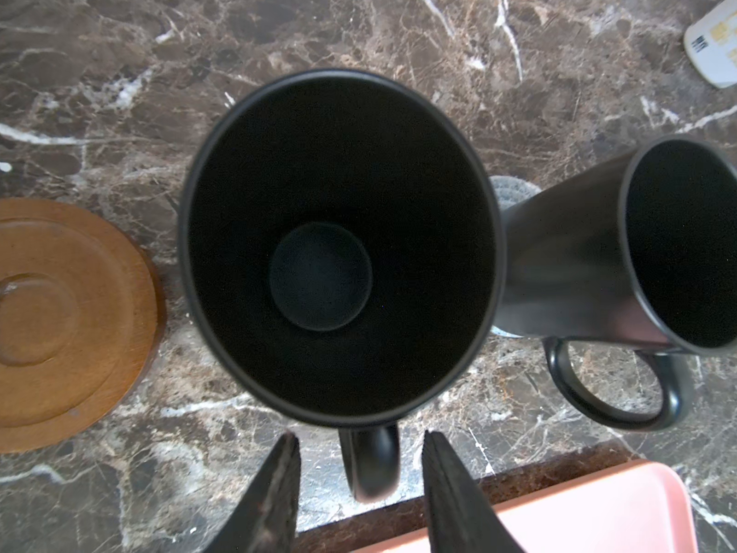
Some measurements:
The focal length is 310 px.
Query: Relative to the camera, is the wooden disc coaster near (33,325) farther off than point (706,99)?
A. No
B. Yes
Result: A
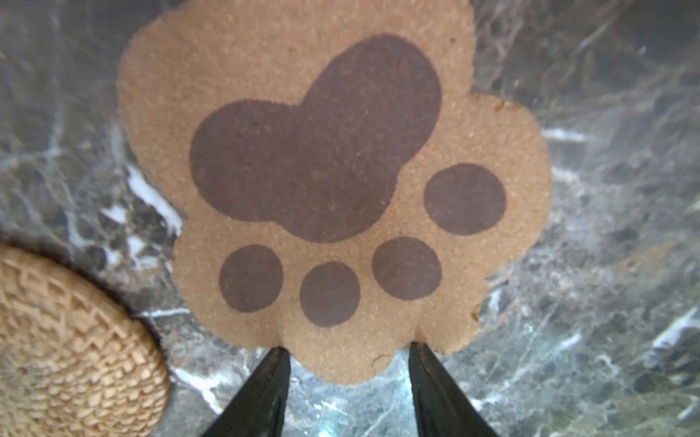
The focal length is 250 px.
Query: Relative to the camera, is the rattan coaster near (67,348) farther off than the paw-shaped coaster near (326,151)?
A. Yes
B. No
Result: A
